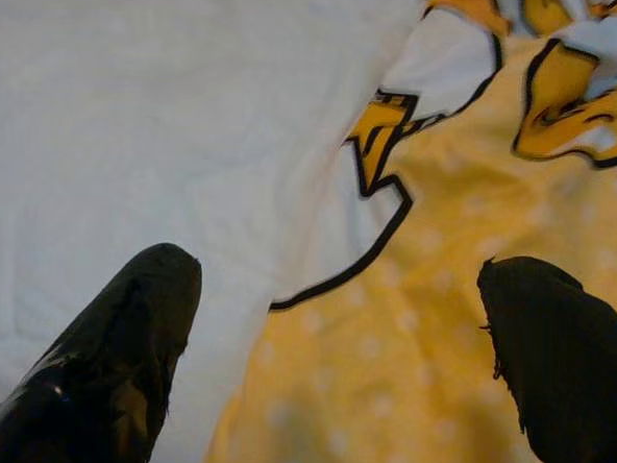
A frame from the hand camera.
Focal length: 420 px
What depth would a depth sensor at the camera report for the surface at (172, 278)?
8.7 cm

distance from camera to the surface at (85, 117)?
33.6 cm

I need to know if the surface at (378, 13) is closer than 59 cm to the camera.
yes

What's the camera's distance to the surface at (503, 117)?
22.1 cm

From the camera, how far is the surface at (380, 424)?
18.2 cm

How far from the camera would you say the surface at (388, 372) is?
19.1 cm

How far is the surface at (549, 139) from me, looking through this camera?
23.3 cm

